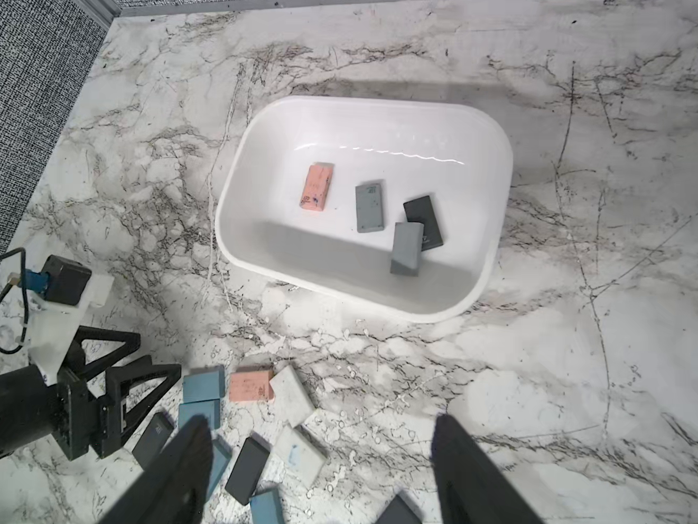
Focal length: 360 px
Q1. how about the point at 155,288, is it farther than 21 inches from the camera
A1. No.

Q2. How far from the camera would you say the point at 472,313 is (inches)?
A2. 12.3 inches.

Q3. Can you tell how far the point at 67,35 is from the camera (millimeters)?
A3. 563 millimeters.

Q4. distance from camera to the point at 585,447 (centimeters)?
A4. 27.2 centimeters.

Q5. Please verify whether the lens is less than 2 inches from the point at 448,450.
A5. No.

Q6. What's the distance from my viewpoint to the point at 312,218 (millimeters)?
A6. 377 millimeters.

